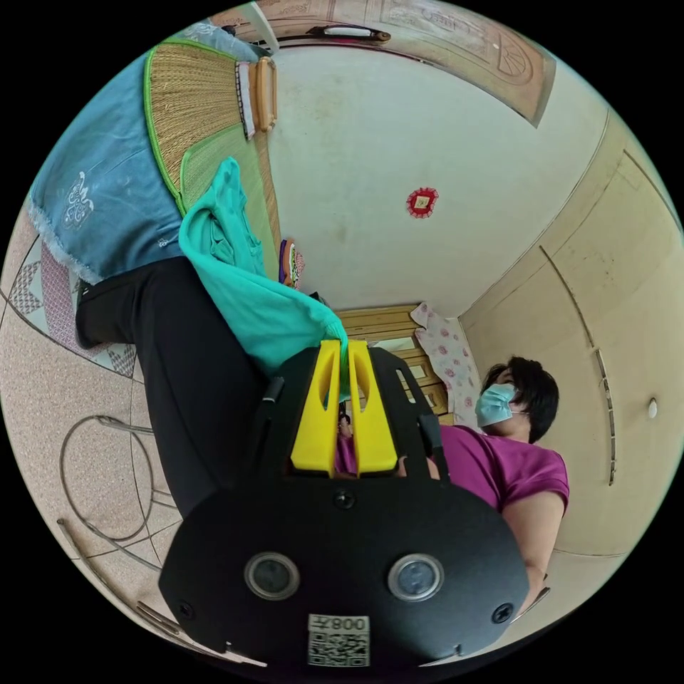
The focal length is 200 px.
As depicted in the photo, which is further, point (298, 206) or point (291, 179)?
point (298, 206)

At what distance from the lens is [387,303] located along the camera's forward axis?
2.799 metres

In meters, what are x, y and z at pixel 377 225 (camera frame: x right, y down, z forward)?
(0.279, -1.075, 1.586)

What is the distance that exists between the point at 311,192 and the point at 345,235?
0.525 meters

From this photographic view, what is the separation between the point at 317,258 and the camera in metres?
1.864

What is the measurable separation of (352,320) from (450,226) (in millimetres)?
1668

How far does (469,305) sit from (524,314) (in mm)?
1073

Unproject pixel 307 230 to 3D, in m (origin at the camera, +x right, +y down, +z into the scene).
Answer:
(-0.335, -0.998, 1.547)

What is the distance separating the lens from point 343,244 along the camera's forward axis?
1752 mm

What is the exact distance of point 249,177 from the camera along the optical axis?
25.42 inches

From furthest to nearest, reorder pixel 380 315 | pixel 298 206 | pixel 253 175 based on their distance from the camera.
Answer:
pixel 380 315 → pixel 298 206 → pixel 253 175

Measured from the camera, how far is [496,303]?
2.594 meters

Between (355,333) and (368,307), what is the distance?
0.488 meters

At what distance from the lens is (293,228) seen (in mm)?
1501

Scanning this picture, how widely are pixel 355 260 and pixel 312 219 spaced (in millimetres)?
667

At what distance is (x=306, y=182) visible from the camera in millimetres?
1137

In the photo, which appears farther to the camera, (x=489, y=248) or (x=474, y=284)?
(x=474, y=284)

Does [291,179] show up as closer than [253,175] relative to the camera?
No

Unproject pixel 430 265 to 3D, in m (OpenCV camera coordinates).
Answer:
(1.011, -0.958, 2.148)

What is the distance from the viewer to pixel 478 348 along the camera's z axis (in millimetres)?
3125

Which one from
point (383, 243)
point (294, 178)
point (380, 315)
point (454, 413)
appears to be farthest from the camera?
point (380, 315)

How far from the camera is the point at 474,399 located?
7.325 ft

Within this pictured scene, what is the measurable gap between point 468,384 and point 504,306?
140.3 cm
